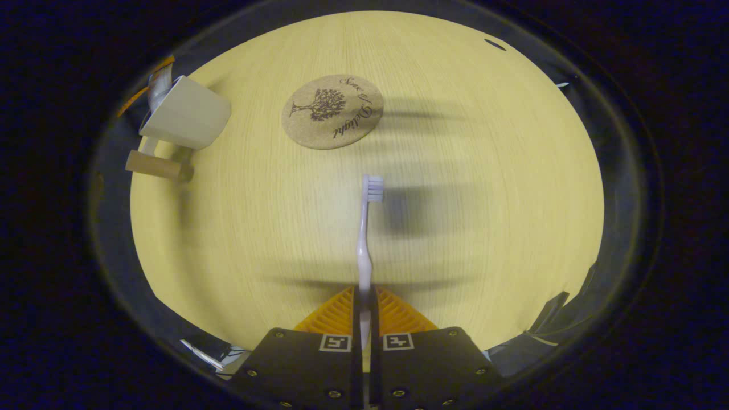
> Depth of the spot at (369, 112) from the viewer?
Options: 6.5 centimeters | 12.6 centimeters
12.6 centimeters
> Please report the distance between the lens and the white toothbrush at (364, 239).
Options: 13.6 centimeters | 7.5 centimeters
13.6 centimeters
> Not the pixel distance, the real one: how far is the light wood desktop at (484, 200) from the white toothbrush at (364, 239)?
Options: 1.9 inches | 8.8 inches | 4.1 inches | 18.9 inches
4.1 inches
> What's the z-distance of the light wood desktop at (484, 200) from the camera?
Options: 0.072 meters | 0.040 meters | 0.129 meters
0.129 meters
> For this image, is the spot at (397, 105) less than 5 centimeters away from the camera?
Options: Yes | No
No
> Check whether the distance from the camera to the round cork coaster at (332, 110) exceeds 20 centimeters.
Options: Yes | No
No
